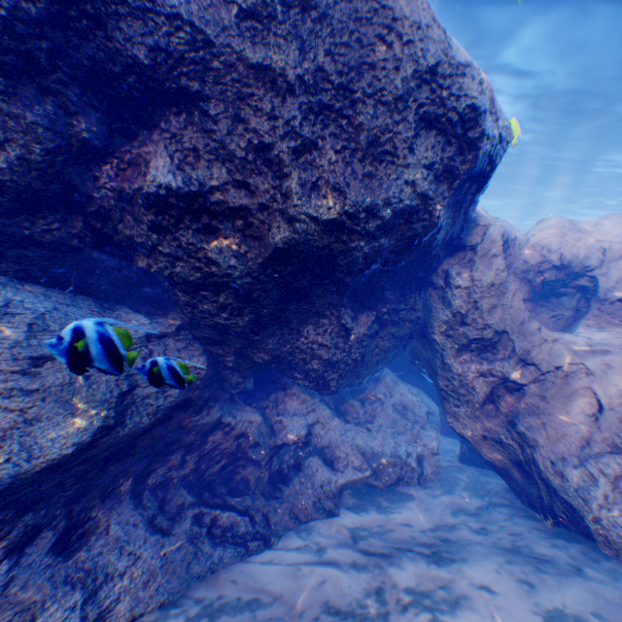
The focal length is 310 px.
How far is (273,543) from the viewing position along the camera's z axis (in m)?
4.43

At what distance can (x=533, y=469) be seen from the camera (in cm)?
468

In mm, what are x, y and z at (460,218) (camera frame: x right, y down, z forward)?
(2292, -1426, 4777)

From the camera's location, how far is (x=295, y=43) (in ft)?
9.93

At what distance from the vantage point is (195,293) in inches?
148

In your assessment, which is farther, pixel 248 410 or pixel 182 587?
pixel 248 410

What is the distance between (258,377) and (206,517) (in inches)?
93.9

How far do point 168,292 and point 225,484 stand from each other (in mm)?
3403

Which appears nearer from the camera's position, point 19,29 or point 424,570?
point 19,29

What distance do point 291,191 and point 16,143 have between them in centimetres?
245

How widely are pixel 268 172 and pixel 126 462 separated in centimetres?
404

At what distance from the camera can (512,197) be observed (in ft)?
88.0

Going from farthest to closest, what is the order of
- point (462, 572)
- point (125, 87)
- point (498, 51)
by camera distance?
point (498, 51)
point (462, 572)
point (125, 87)

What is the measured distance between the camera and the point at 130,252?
11.4ft

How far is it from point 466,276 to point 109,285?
217 inches

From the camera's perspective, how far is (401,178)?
3.58 metres

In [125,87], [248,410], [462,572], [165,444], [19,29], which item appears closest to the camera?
[19,29]

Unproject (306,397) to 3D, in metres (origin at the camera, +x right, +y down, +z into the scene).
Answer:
(-0.09, 1.79, 6.46)

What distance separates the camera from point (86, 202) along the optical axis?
127 inches

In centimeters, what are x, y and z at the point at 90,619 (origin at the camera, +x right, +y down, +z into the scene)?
(-215, 301, 304)

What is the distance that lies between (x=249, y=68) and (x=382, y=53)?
138cm

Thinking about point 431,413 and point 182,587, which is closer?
point 182,587

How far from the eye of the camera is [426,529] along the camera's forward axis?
4.50m
